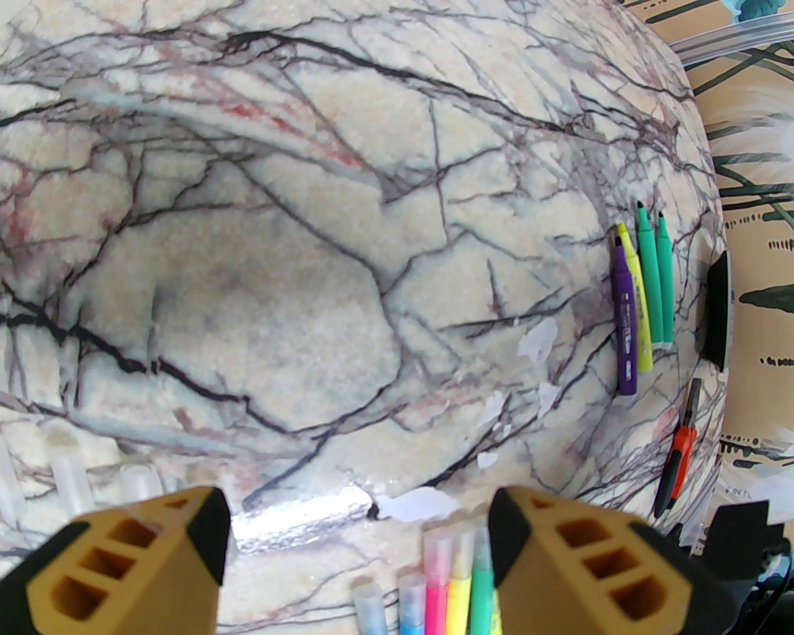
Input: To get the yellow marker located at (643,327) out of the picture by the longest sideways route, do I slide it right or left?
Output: Left
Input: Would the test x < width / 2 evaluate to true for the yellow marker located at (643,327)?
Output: No
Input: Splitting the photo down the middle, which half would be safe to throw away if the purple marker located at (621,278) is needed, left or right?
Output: Left
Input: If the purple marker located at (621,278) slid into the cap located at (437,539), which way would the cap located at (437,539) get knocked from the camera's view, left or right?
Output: Left
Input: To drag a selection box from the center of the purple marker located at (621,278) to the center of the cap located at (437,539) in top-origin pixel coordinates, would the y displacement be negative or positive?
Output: Positive
